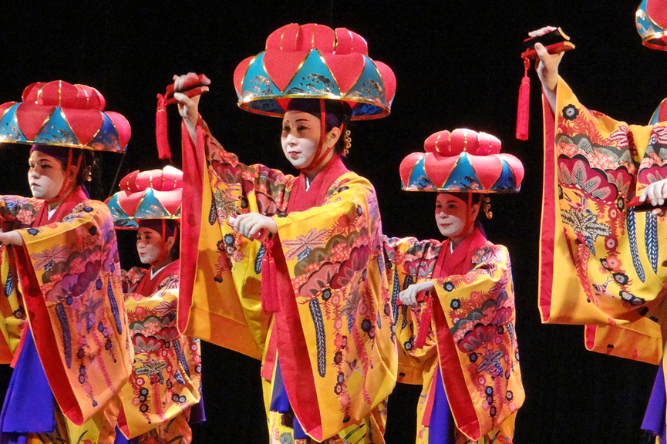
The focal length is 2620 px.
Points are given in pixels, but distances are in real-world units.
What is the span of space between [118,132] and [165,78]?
4454mm

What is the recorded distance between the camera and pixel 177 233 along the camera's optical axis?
11.9 metres

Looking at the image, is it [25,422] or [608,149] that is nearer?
[608,149]

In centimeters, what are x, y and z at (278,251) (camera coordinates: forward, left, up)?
(777, 16, -9)

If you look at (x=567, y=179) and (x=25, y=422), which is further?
(x=25, y=422)

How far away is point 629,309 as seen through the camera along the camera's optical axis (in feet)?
22.2

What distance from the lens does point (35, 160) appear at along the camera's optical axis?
9569 millimetres

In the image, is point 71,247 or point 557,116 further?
point 71,247

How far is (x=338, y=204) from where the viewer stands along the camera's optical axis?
788 cm

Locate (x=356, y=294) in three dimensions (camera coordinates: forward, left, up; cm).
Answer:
(801, -7, -22)

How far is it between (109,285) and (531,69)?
334cm

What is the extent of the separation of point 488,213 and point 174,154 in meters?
4.30

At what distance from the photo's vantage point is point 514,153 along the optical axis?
513 inches

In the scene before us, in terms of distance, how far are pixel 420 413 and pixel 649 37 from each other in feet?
12.5

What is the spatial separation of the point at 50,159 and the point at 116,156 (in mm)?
5075

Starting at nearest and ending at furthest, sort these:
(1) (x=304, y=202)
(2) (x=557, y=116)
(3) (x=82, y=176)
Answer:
1. (2) (x=557, y=116)
2. (1) (x=304, y=202)
3. (3) (x=82, y=176)

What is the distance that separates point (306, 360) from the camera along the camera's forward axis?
7.83m

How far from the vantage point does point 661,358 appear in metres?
7.30

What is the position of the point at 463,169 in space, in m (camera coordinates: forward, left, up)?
(10.38, -0.52, 0.21)

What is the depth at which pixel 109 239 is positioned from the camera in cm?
961

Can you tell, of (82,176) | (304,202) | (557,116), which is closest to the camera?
(557,116)

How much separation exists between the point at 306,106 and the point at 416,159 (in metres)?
2.50

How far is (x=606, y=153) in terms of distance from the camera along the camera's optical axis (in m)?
6.85
